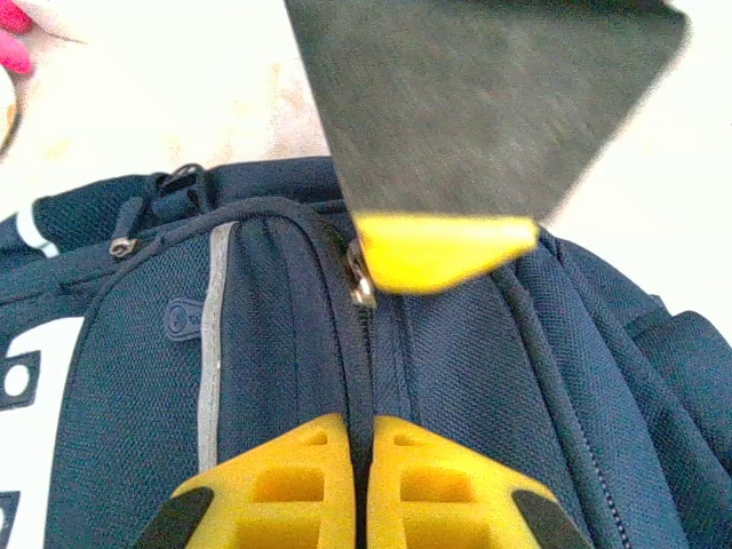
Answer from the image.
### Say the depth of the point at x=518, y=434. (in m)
Roughly 0.103 m from the viewpoint.

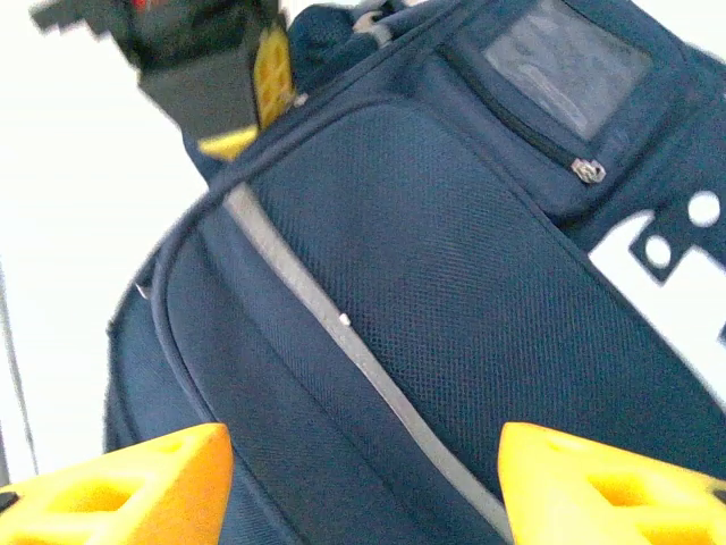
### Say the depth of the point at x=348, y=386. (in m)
Roughly 0.173 m from the viewpoint.

